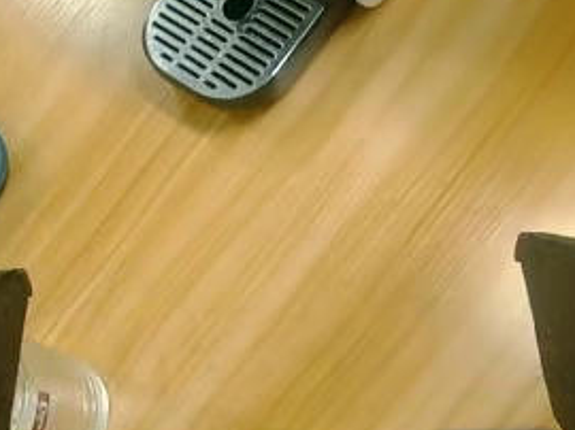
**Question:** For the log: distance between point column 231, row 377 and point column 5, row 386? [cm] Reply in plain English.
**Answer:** The estimated distance from point column 5, row 386 to point column 231, row 377 is 21.1 centimetres.

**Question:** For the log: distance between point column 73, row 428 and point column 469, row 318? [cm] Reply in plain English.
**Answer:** The estimated distance from point column 469, row 318 to point column 73, row 428 is 20.1 centimetres.

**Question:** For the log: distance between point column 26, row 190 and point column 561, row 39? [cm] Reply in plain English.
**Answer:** The estimated distance from point column 561, row 39 to point column 26, row 190 is 30.0 centimetres.

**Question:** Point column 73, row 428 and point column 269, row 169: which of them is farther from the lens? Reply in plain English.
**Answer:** Of point column 73, row 428 and point column 269, row 169, the one with the larger depth is point column 269, row 169.

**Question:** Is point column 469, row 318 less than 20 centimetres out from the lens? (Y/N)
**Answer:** N

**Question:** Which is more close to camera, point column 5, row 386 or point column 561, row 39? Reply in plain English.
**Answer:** In the comparison between point column 5, row 386 and point column 561, row 39, the closer to the camera is point column 5, row 386.

